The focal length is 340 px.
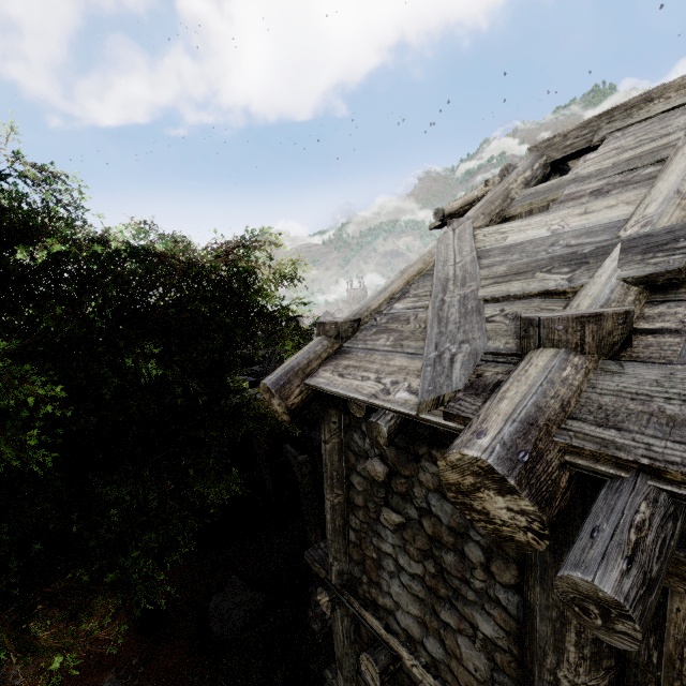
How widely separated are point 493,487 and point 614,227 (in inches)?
103

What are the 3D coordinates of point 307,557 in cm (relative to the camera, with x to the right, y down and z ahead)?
(-53, 315, 502)

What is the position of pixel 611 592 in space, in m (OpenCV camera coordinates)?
(0.84, 0.78, 1.07)

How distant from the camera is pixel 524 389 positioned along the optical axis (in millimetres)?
1698

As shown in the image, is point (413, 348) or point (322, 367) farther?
point (322, 367)

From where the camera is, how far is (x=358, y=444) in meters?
3.87

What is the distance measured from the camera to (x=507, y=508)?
1.51m

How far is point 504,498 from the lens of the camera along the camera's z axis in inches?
58.7

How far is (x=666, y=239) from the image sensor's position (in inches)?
83.8

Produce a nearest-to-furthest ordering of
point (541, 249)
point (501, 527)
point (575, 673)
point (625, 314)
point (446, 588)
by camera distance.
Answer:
1. point (501, 527)
2. point (625, 314)
3. point (575, 673)
4. point (446, 588)
5. point (541, 249)

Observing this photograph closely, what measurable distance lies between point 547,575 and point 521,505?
42.7 inches

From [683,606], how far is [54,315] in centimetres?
800

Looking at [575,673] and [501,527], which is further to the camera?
[575,673]

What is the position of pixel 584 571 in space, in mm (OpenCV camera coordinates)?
(802, 760, 1139)

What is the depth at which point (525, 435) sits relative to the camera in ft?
5.00

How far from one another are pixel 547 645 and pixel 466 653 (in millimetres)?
1071

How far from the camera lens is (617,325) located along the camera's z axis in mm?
1752

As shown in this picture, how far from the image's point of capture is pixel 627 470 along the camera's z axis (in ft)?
4.33

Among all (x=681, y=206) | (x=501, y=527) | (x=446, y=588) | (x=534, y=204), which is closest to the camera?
(x=501, y=527)

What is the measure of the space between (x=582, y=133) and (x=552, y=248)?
406 cm

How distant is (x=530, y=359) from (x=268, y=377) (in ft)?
8.40

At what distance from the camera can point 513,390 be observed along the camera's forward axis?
1727mm

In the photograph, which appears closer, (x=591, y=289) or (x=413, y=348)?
(x=591, y=289)
